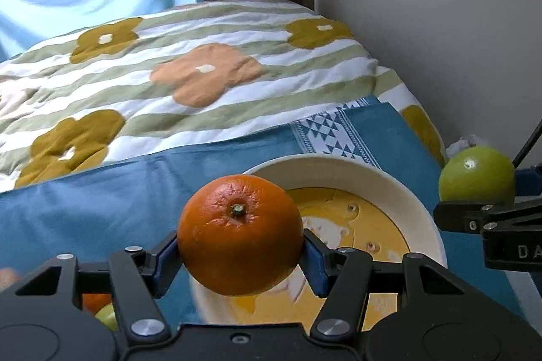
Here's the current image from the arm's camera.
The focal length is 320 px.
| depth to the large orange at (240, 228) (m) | 0.115 |
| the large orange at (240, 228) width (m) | 0.050 |
